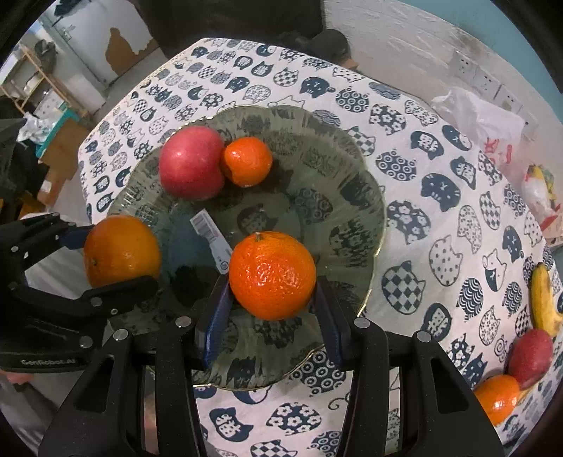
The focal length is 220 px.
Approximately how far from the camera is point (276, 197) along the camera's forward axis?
0.20m

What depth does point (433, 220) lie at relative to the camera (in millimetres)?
141

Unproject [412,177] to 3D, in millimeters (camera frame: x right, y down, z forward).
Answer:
(128, -46, 164)

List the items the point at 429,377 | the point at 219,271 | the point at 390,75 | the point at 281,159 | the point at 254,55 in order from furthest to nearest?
the point at 390,75 > the point at 254,55 > the point at 281,159 > the point at 219,271 > the point at 429,377

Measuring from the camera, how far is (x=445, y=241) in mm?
135

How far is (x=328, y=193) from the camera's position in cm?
18.9

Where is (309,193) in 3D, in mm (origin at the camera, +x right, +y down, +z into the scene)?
(34, -31, 196)

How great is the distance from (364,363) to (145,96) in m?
0.50

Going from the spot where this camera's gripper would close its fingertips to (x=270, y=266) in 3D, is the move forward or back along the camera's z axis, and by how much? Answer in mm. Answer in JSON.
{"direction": "back", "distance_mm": 32}

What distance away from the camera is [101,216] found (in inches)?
8.89

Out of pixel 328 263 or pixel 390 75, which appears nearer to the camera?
pixel 328 263

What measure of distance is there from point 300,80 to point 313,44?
20.53 inches

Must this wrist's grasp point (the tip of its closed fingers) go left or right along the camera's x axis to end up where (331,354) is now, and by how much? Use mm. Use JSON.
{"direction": "right", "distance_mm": 22}

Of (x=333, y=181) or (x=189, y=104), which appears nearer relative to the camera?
(x=333, y=181)

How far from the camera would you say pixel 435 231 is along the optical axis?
13.8 cm

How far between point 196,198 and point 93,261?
0.348 feet

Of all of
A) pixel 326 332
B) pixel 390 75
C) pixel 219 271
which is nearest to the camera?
pixel 326 332

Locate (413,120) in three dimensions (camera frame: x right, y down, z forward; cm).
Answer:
(15.5, -11.8, 17.8)

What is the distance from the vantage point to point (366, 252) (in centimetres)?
15.2

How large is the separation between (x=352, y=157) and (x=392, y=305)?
0.366 ft

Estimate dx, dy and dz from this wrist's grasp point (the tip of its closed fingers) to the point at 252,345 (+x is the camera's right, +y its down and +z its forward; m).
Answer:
(-0.016, 0.054, 0.021)

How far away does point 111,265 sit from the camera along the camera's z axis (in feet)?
0.36

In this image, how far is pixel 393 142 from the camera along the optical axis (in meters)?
0.18

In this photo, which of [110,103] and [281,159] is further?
[110,103]

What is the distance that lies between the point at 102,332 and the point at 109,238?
62mm

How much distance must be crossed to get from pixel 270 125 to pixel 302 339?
19.5cm

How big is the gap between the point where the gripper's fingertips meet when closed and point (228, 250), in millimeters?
74
